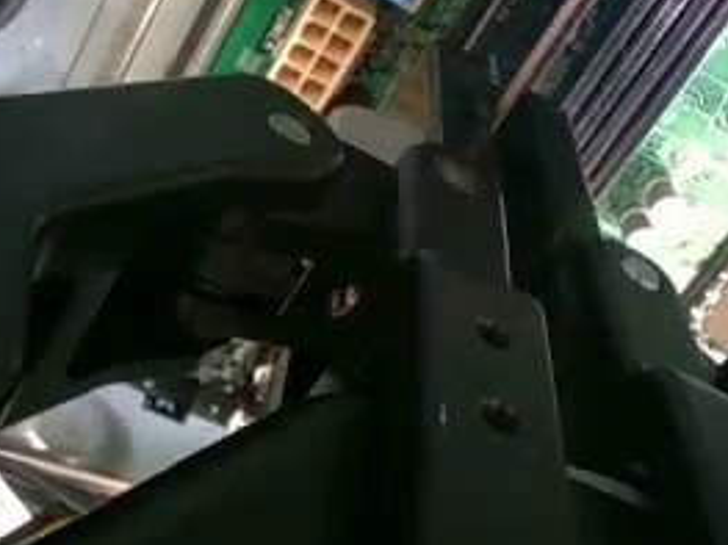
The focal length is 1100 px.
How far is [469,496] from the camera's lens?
74mm

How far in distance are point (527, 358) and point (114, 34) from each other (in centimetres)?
12.6

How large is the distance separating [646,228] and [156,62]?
92mm

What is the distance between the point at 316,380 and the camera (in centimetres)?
11.4

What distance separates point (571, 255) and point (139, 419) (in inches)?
5.33

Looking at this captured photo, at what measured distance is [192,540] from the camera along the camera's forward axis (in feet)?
0.238

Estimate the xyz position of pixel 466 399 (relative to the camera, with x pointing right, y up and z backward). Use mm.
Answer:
(8, -9, -83)

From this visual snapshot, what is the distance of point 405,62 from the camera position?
176 mm

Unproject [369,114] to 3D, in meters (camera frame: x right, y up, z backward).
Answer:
(0.001, 0.020, -0.138)

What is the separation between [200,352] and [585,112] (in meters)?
0.091

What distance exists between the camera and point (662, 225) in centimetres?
19.3

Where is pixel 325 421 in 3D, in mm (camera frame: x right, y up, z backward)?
(-3, -11, -87)

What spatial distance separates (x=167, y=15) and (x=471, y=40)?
2.16 inches

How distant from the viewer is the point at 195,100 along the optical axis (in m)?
0.110

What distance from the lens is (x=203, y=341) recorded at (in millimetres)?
108

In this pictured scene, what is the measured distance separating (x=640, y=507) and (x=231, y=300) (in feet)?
0.144

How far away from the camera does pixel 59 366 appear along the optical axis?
0.313ft

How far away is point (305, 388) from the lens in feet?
0.373
